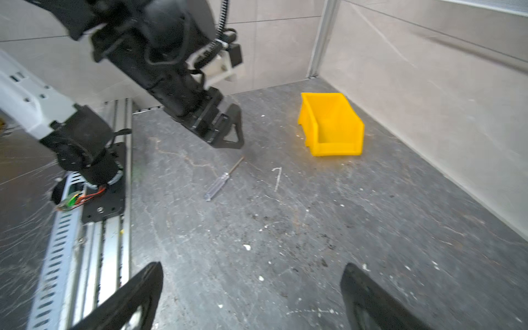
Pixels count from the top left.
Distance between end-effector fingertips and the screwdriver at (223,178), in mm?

336 millimeters.

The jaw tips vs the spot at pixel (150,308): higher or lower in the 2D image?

Higher.

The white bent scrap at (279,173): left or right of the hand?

Right.

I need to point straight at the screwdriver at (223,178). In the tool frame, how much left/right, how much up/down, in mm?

67 millimeters left, then 131 millimeters down.

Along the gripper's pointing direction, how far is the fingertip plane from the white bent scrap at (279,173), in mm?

319 millimeters.

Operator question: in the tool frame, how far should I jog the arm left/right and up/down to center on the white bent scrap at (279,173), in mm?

64 millimeters right, then 128 millimeters down.

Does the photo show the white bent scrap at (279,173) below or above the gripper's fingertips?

Above.

